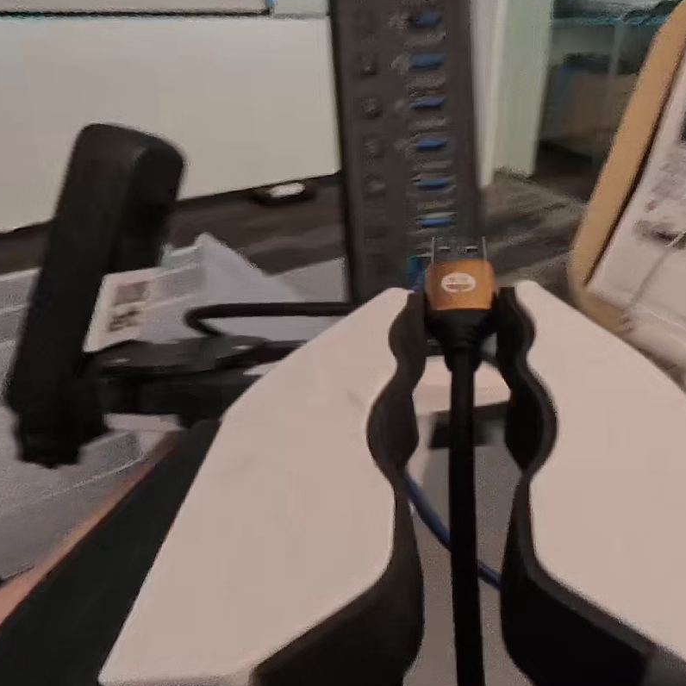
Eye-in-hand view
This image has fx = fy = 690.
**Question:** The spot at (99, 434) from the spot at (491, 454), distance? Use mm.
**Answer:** 329 millimetres

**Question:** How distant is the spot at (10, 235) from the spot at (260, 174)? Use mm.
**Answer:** 1012 millimetres

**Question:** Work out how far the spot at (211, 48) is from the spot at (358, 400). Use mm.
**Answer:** 3129 millimetres

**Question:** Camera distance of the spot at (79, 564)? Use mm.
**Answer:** 82 millimetres

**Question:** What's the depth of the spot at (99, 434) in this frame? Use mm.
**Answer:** 281 millimetres

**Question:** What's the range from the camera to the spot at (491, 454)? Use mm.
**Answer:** 531 millimetres

